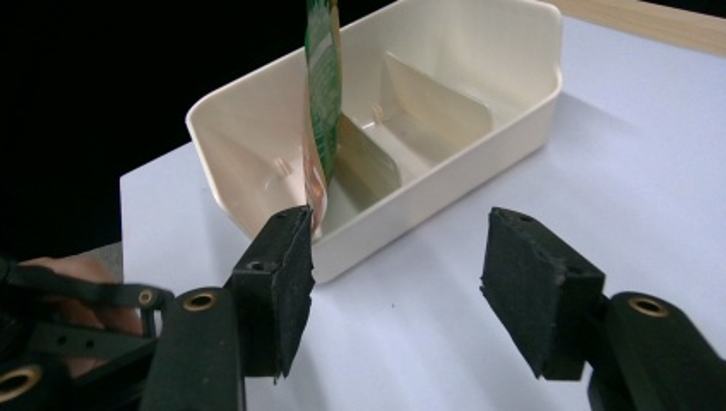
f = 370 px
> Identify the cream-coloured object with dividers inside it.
It is a plastic bin or tray split into compartments.
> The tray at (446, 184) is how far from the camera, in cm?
23.5
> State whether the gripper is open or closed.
The gripper is open, with a wide gap between its two black jaws.
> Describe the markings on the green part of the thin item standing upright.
Small, pale printed text
